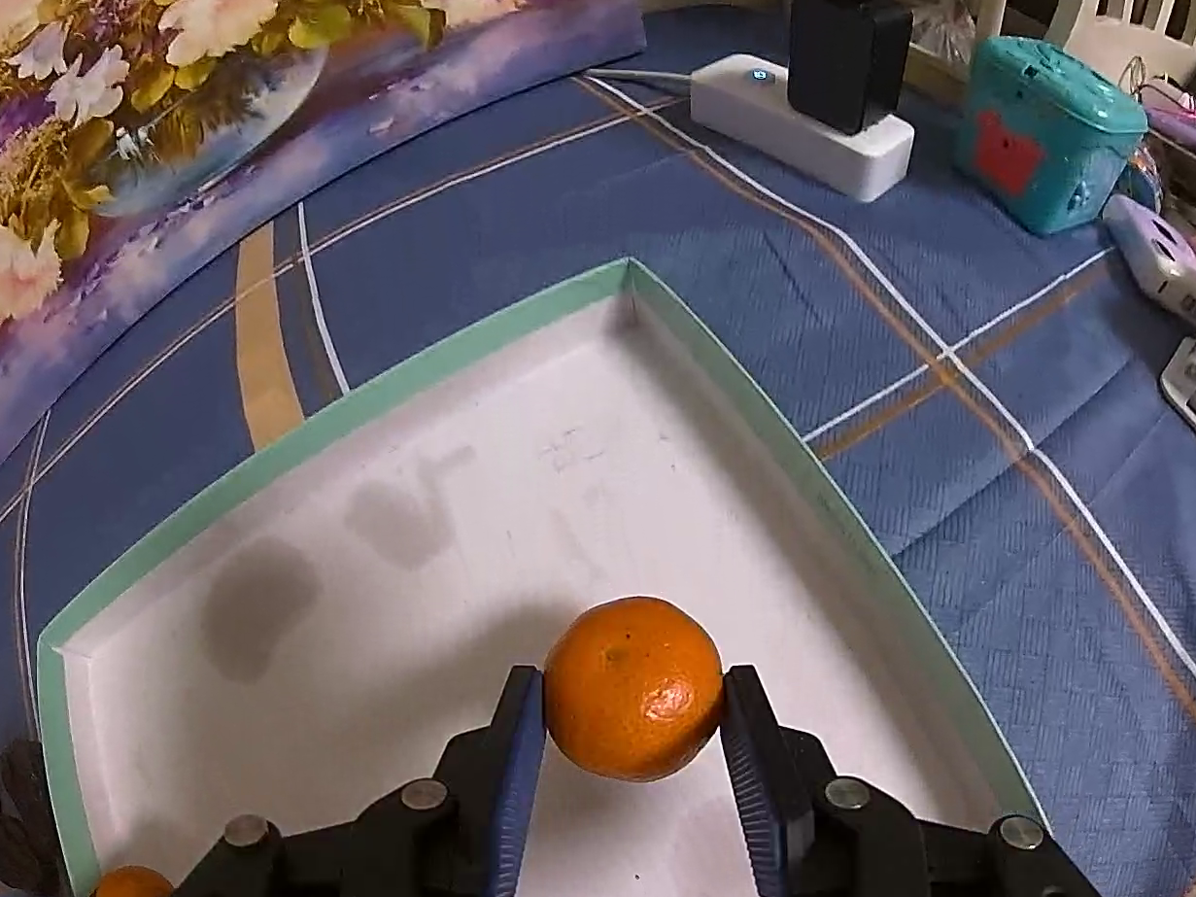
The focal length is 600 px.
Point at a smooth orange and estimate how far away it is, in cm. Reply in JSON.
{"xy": [632, 689], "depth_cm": 10.5}
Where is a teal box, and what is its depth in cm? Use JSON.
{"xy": [1052, 134], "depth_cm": 16.8}
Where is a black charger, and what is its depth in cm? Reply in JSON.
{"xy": [813, 110], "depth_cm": 21.4}
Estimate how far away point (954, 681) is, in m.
0.126
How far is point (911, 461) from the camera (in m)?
0.177
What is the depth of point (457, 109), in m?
0.291
